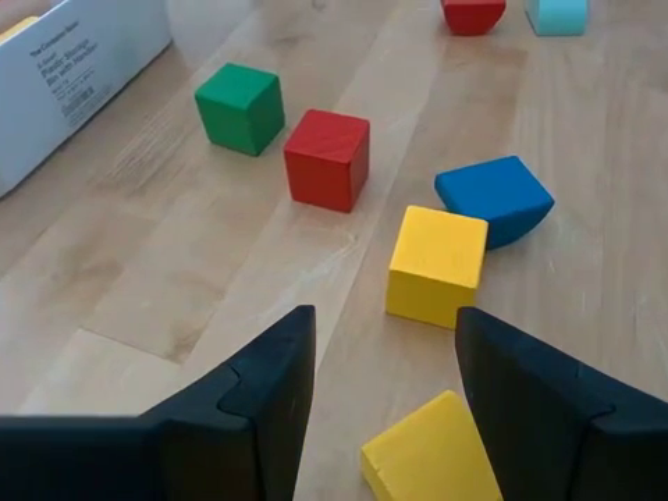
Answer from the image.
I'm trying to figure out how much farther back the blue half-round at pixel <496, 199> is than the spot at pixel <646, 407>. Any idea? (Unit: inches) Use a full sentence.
The camera's distance to the blue half-round at pixel <496, 199> is greater than its distance to the spot at pixel <646, 407> by 4.6 inches.
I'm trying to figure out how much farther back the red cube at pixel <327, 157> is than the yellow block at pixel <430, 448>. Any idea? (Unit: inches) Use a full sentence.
The camera's distance to the red cube at pixel <327, 157> is greater than its distance to the yellow block at pixel <430, 448> by 2.7 inches.
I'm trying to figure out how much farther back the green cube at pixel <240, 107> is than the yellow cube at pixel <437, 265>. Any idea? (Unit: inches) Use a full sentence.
The camera's distance to the green cube at pixel <240, 107> is greater than its distance to the yellow cube at pixel <437, 265> by 2.3 inches.
